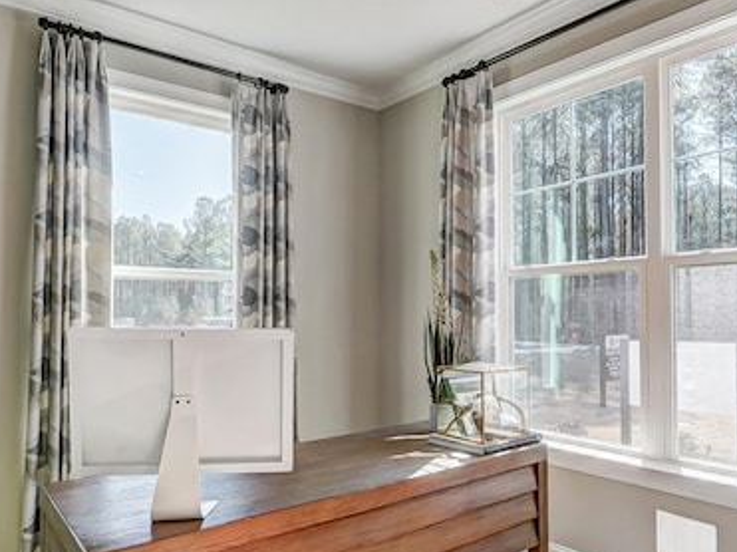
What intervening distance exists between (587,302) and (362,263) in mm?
1663

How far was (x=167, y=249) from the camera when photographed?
3.44 m

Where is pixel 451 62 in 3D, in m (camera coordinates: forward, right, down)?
(3.63, 0.50, -1.25)

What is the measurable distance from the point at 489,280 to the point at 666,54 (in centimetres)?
134

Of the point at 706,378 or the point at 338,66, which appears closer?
the point at 706,378

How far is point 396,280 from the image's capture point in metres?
4.07

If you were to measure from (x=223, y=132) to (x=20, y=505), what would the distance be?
2203mm

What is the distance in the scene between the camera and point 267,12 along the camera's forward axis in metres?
3.21

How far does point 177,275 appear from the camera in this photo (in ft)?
11.3

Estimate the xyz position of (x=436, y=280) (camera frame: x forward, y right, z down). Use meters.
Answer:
(3.17, 0.36, 0.03)

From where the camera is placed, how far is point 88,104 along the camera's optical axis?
3082 mm

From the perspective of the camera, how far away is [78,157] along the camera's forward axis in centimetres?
302

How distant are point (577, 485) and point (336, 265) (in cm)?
204

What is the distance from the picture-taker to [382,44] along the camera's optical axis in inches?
139

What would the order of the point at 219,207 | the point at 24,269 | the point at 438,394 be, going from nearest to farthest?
the point at 438,394 → the point at 24,269 → the point at 219,207

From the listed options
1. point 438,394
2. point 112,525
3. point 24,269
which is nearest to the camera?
point 112,525

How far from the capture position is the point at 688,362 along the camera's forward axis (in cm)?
249

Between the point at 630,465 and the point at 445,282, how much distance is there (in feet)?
4.49

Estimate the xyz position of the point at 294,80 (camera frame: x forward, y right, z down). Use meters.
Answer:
(3.89, -0.44, -1.20)

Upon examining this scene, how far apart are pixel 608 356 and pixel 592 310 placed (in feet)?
0.79

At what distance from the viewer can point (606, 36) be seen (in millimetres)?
2826

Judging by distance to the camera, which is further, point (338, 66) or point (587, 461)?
point (338, 66)

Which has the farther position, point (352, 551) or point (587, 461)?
point (587, 461)
